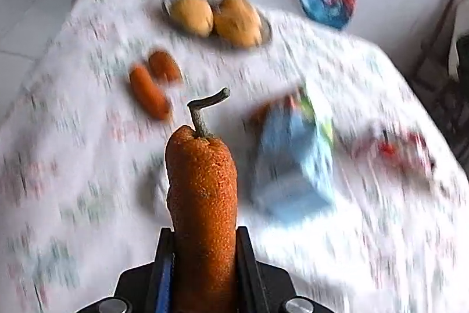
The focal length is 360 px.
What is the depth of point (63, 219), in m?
0.20
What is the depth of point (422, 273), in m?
0.26
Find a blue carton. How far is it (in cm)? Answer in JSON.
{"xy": [294, 160], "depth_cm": 23.1}
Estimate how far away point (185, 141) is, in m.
0.11
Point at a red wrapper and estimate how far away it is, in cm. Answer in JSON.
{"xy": [399, 146], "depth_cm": 30.0}
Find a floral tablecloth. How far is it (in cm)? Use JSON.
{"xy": [85, 189], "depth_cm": 22.1}
